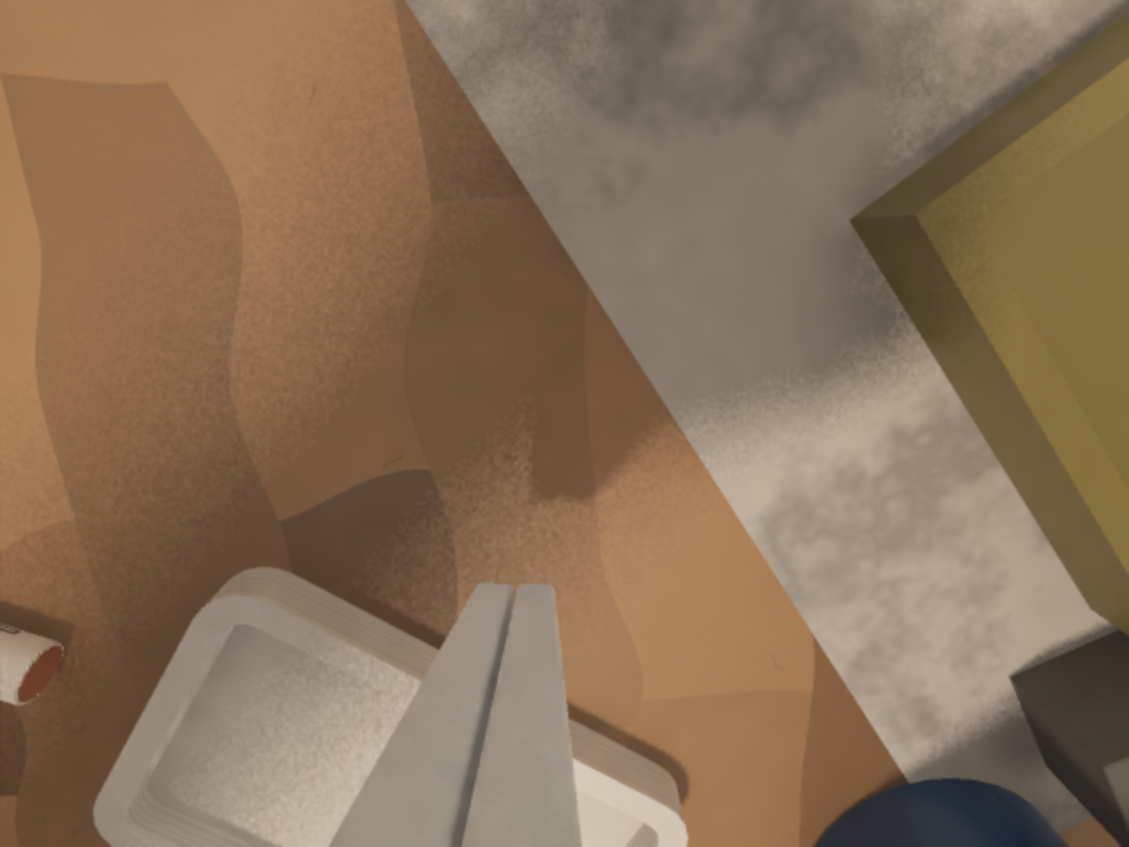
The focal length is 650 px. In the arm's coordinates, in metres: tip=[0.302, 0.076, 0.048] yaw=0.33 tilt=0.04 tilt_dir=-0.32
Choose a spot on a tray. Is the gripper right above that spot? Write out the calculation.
Tray: pixel (313, 731)
Where the gripper would land: (527, 520)
Error right in the picture ~ -0.054 m
Error up in the picture ~ -0.055 m
Picture right, in the arm's axes = (cos(yaw), sin(yaw)) = (cos(0.33), sin(0.33)) = (0.946, 0.324)
Picture up, in the arm's axes = (-sin(yaw), cos(yaw)) = (-0.324, 0.946)
Move = error right * picture right + error up * picture up = -0.054 * (0.946, 0.324) + (-0.055) * (-0.324, 0.946) = (-0.033, -0.070) m
New position = tip + move = (0.302, 0.076) + (-0.033, -0.070) = (0.269, 0.006) m
Distance to move = sqrt((-0.033)**2 + (-0.070)**2) = 0.077 m
Lined up (within 0.02 m)? 0.077 >= 0.02, so no
